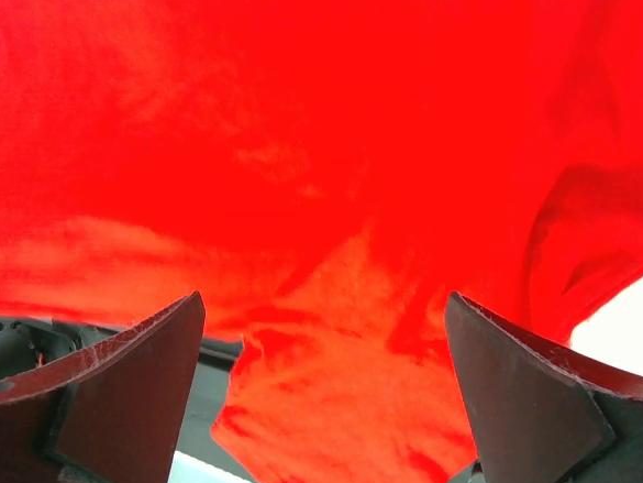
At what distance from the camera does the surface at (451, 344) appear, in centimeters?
14.4 centimeters

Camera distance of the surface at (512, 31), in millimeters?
197 millimeters

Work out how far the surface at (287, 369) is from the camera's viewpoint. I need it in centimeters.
32.7 centimeters

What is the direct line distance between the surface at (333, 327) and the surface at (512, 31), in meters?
0.202 meters

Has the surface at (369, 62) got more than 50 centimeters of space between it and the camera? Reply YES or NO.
NO

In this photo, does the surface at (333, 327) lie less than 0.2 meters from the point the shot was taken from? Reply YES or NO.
NO

